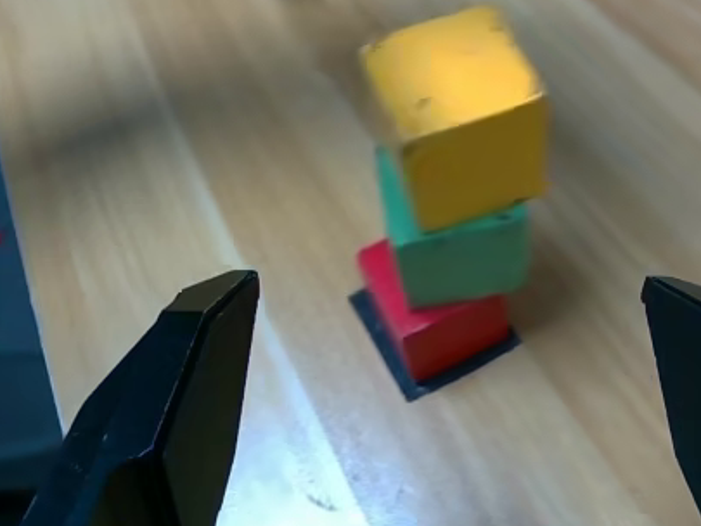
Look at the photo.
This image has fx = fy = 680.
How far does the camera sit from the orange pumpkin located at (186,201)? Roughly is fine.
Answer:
I don't see any orange pumpkin in this image.
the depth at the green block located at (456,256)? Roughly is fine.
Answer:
8in from the camera.
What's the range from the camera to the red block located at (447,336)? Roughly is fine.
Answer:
The depth is 9in.
